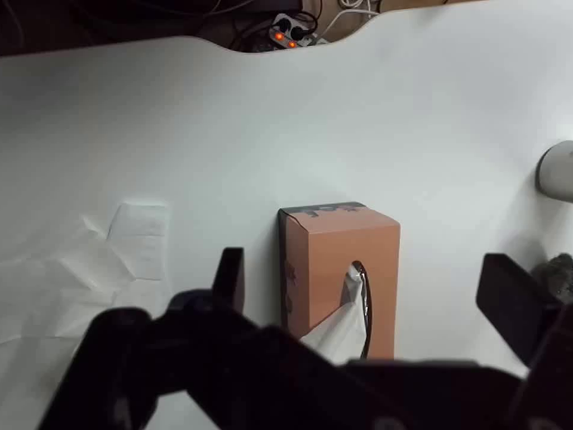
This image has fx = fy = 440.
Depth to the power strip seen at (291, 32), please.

22.0 inches

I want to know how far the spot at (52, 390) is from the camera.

22.3 inches

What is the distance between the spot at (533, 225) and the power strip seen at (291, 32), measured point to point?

19.9 inches

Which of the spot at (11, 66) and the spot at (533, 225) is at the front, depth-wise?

the spot at (11, 66)

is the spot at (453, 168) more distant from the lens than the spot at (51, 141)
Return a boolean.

true

